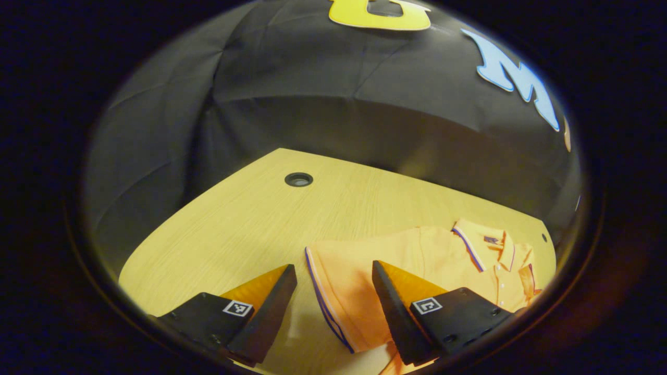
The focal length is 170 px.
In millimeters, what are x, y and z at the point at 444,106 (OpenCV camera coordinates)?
(253, -218, 269)

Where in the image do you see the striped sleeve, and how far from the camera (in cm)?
[333, 291], 13.9 cm

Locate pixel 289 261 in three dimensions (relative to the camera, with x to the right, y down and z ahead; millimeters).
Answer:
(-50, 92, 170)

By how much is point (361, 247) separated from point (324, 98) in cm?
38.2

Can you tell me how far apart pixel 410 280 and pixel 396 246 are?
106mm

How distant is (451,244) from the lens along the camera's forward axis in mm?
192

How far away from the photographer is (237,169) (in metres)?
0.591

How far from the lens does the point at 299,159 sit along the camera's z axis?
0.401 meters

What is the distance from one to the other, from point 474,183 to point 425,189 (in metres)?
0.179

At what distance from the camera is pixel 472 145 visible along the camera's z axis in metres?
0.286

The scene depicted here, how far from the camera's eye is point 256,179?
1.003ft

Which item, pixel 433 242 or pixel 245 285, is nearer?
pixel 245 285

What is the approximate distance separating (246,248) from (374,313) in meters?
0.168

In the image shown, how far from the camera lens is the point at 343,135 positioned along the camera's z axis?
15.76 inches

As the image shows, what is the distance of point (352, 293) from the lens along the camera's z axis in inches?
5.44

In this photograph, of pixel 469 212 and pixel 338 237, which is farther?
pixel 469 212

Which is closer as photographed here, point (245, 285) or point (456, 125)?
point (245, 285)

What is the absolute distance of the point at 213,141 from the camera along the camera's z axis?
0.545 meters
